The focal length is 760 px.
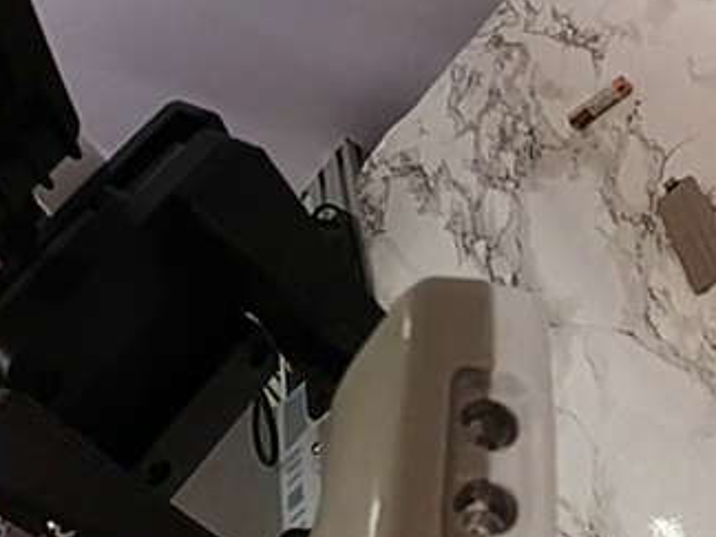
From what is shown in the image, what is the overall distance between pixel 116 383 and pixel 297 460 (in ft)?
1.26

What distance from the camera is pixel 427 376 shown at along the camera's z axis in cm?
6.7

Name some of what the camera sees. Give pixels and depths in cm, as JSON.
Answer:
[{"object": "small grey-beige battery cover", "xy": [697, 237], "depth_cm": 31.9}]

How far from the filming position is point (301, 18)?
66.7 cm

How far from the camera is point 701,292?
30.6 centimetres

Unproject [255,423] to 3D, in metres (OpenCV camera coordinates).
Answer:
(-0.082, 0.125, 0.603)

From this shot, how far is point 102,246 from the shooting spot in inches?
5.82

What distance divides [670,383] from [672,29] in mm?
215

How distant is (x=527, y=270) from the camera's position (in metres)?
0.42

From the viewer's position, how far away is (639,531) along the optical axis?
278mm

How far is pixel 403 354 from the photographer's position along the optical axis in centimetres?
6.9

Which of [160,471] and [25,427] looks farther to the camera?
[160,471]

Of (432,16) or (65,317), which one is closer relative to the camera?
(65,317)

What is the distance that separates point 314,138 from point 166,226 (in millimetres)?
604

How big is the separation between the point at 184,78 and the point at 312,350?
1.909ft

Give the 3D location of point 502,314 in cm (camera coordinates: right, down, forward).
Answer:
(1.4, 0.5, 7.2)

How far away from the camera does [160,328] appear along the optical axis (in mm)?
165

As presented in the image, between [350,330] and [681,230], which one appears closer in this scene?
[350,330]
